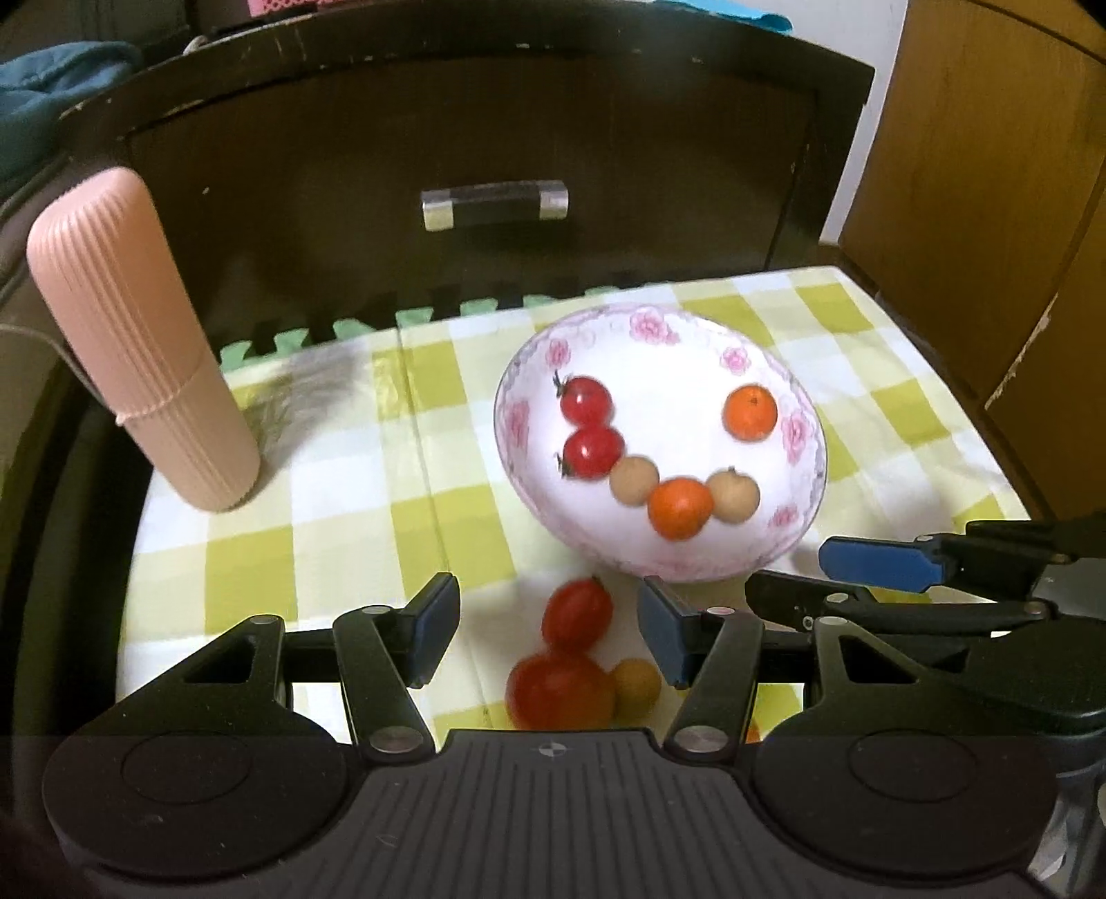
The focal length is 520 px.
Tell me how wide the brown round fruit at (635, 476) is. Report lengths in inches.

I'd estimate 0.9 inches.

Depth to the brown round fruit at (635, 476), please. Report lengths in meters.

Somewhere near 0.250 meters.

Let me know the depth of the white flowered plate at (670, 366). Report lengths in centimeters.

31.6 centimeters, roughly.

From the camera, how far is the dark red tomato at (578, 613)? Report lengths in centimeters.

21.5 centimeters from the camera.

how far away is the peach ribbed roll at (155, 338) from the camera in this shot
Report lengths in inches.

Its depth is about 6.2 inches.

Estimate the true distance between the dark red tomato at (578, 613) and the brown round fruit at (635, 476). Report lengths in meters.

Close to 0.074 meters.

